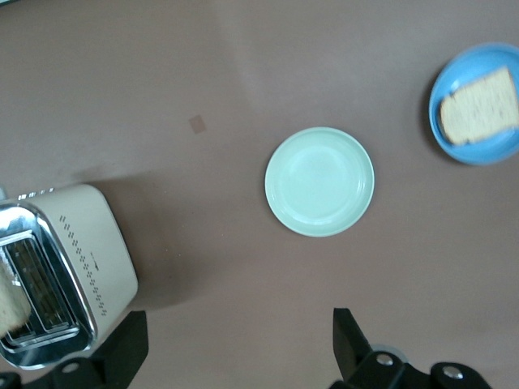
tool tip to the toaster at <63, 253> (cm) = 38.2
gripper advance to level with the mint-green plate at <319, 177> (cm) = 42.8
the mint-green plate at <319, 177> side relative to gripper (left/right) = right
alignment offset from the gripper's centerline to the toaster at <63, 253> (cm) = 26.8 left, 3.9 down
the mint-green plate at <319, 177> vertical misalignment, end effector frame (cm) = 6.2 up
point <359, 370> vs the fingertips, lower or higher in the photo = lower
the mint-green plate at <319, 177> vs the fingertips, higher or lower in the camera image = higher
